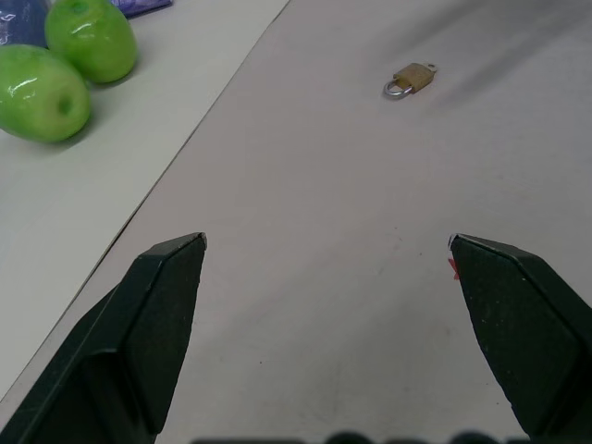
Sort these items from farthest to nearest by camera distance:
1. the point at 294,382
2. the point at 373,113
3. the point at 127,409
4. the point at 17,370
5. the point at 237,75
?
the point at 237,75
the point at 373,113
the point at 17,370
the point at 294,382
the point at 127,409

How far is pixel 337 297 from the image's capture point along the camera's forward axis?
0.197 metres

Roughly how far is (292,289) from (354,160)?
0.101 metres

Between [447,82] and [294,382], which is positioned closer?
[294,382]

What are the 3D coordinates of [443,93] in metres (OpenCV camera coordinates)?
(0.110, -0.097, 0.271)

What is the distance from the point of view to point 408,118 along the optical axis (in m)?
0.262

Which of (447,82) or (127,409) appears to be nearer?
(127,409)

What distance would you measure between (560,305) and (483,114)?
8.93 inches

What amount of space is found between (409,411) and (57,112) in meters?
0.324

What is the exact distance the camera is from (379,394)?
0.541 feet

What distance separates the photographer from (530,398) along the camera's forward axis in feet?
0.231

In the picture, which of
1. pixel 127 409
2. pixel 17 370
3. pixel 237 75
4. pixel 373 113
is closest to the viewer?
pixel 127 409

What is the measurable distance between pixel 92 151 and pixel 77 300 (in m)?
0.138

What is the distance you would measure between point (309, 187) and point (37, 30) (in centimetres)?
32.7

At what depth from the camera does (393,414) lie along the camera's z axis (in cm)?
15.8

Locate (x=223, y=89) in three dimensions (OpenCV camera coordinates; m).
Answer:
(-0.065, -0.119, 0.323)

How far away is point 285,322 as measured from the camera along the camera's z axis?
0.635ft

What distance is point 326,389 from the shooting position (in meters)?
0.172

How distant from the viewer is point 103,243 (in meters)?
0.249

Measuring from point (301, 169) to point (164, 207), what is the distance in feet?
0.330

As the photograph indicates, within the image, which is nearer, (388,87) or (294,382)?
(294,382)

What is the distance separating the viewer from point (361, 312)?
0.189 meters

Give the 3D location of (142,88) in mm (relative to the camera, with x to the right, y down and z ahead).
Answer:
(-147, -129, 345)
